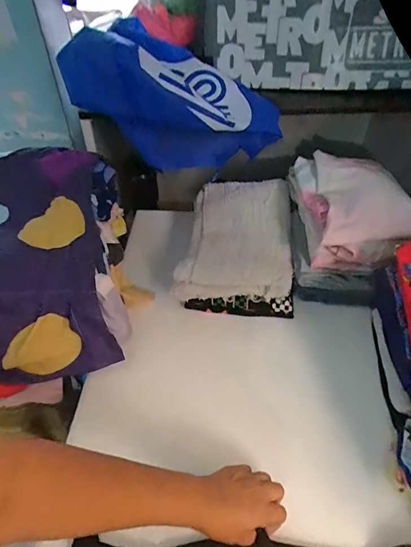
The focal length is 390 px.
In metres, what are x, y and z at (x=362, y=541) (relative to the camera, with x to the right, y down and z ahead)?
(0.188, 0.322, 0.462)

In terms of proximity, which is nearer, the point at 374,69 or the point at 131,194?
the point at 374,69

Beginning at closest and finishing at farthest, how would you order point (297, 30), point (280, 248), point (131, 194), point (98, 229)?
point (98, 229), point (280, 248), point (297, 30), point (131, 194)

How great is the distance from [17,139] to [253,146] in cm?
61.5

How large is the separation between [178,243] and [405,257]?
495 millimetres

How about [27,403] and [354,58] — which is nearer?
[27,403]

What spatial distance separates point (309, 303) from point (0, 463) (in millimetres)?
552

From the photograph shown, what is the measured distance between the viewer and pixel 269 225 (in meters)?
0.741

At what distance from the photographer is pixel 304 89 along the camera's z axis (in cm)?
85.7

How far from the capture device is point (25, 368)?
0.574 m

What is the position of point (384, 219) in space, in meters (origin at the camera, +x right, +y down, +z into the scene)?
(0.292, -0.089, 0.627)

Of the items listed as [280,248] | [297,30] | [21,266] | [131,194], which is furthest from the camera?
[131,194]

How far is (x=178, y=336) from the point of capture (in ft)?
2.326

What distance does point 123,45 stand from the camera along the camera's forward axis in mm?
662

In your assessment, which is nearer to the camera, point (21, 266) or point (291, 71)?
point (21, 266)

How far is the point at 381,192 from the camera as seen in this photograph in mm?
685

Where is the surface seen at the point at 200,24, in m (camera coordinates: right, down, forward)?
(-0.013, -0.614, 0.949)

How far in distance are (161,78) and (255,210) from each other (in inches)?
11.56

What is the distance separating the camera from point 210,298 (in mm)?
676

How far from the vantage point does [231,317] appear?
701 mm

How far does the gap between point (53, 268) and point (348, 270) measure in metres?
0.477

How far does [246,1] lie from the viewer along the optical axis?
768 mm

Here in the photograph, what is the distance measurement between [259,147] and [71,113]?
0.404m
